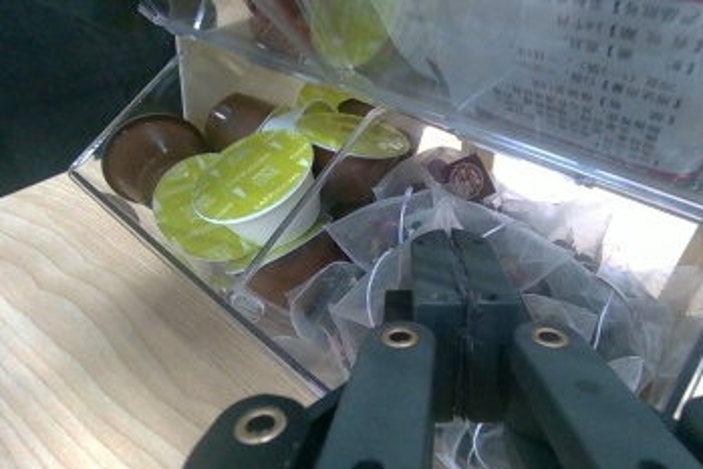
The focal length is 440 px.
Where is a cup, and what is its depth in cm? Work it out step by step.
Location: (154, 139)
Endpoints: (111, 188), (182, 119)
Size in the image = sqrt((182 - 111)^2 + (188 - 119)^2) = 99 px
Physical size: about 4.9 cm
Distance from the camera = focal length * physical size / size in the image = 440 * 4.9 / 99 = 21.8 cm
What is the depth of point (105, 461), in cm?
18.3
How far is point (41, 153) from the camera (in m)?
0.951
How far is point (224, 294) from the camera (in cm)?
15.0
